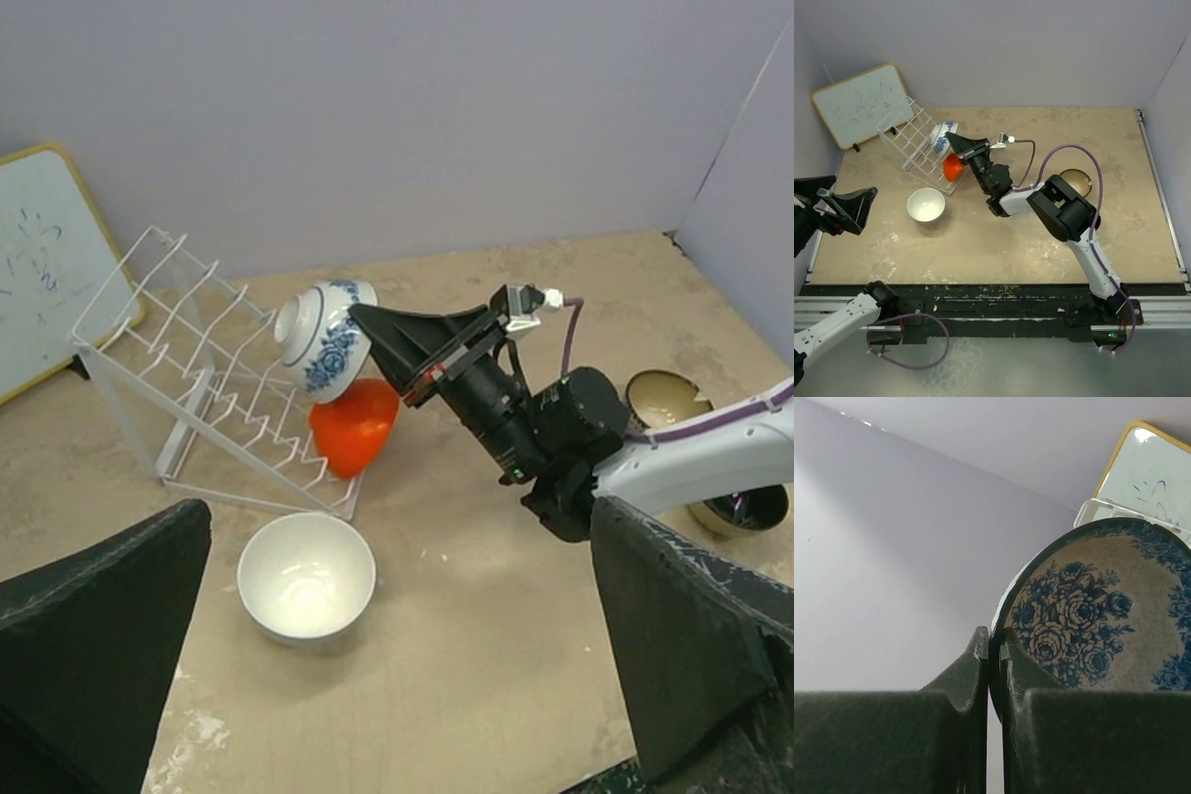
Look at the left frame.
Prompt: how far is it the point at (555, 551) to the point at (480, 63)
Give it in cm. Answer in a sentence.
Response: distance from the point at (555, 551) to the point at (480, 63) is roughly 59.3 cm

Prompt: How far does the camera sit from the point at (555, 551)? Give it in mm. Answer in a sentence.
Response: The point at (555, 551) has a depth from the camera of 676 mm.

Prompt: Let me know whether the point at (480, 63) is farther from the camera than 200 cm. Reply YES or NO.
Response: NO.

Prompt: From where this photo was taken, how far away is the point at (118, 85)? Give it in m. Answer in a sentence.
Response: From where the picture was taken, the point at (118, 85) is about 0.680 m away.

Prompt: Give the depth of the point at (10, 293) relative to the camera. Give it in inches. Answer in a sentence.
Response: Looking through the camera, the point at (10, 293) is about 27.0 in away.

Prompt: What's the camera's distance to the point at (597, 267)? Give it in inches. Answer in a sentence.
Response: In camera coordinates, the point at (597, 267) has a depth of 40.3 in.

